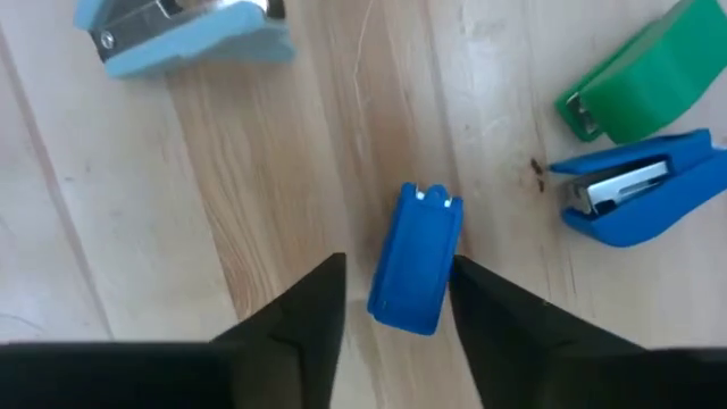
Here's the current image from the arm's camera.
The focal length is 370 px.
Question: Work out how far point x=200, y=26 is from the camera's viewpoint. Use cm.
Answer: 8.4 cm

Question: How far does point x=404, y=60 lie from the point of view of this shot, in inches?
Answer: 4.1 in

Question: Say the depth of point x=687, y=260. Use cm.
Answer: 11.1 cm

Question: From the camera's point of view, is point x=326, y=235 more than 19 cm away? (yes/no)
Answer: No

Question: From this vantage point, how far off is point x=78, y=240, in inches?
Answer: 4.6 in

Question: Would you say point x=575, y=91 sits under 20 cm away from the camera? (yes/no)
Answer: Yes

